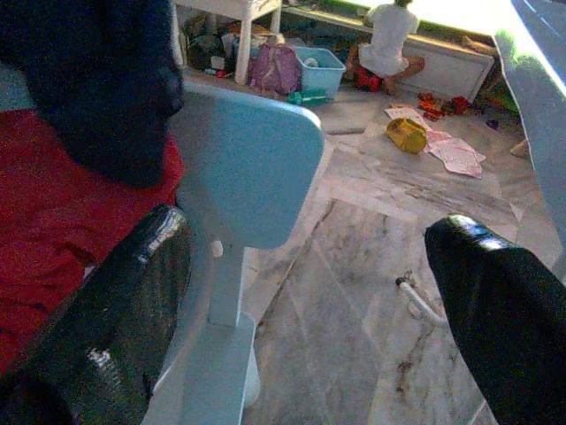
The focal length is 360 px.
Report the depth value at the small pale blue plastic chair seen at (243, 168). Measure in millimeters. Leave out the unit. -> 398
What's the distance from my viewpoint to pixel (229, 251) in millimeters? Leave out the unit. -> 471
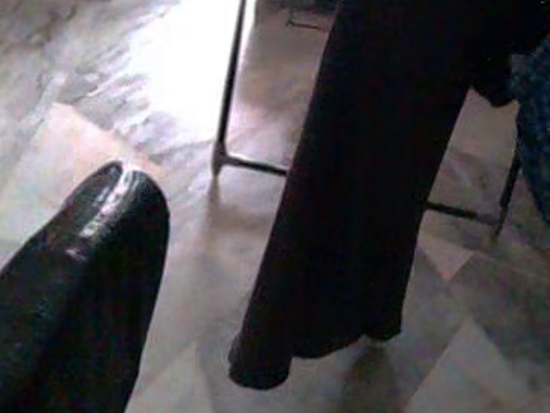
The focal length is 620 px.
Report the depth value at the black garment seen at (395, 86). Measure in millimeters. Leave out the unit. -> 549
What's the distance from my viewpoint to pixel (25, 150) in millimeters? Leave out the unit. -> 1225
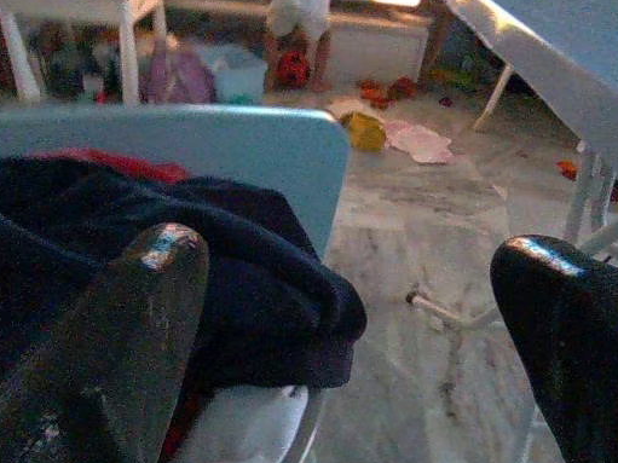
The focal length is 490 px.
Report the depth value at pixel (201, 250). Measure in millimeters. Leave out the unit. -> 100
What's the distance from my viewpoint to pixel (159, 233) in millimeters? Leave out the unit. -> 91
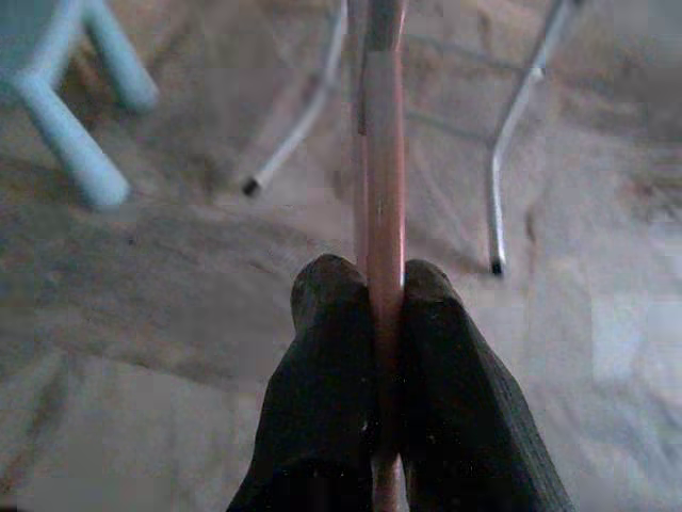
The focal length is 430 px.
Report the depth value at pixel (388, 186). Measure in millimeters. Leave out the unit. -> 75
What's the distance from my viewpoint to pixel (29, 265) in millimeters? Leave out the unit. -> 790
